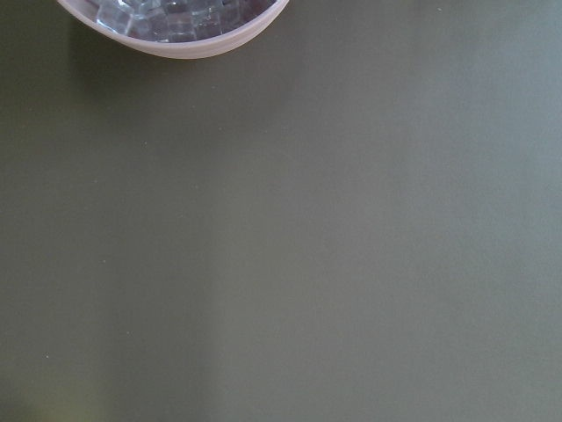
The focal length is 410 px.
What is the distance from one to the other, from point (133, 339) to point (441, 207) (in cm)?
29.2

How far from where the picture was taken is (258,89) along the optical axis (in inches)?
13.86

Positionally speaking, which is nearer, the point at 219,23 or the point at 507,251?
the point at 219,23

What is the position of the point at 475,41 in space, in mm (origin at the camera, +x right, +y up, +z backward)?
(171, 148, -358)

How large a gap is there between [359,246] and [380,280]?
35 millimetres

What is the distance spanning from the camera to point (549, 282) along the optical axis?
14.18 inches

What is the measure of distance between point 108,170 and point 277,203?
0.147m

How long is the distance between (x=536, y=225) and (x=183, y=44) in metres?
0.328

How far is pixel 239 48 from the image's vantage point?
1.153 feet

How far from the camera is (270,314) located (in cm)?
35.3

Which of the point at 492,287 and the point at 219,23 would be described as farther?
the point at 492,287

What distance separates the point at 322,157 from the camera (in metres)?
0.354

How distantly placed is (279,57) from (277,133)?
0.066 meters

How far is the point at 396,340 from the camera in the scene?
14.02 inches

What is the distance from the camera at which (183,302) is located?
0.350m

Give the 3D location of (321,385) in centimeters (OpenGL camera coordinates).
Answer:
(3.5, -15.3, -35.4)

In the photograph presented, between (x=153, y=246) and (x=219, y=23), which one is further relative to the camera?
(x=153, y=246)

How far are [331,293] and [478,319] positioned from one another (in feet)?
0.434

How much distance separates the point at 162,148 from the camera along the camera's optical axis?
1.147 feet

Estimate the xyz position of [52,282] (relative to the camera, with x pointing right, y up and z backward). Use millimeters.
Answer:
(-197, -62, -347)

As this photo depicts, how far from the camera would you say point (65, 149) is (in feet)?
1.138
